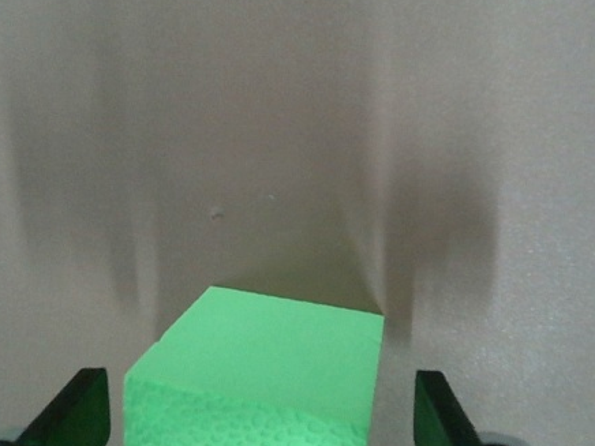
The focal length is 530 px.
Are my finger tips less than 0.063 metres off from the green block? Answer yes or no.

Yes.

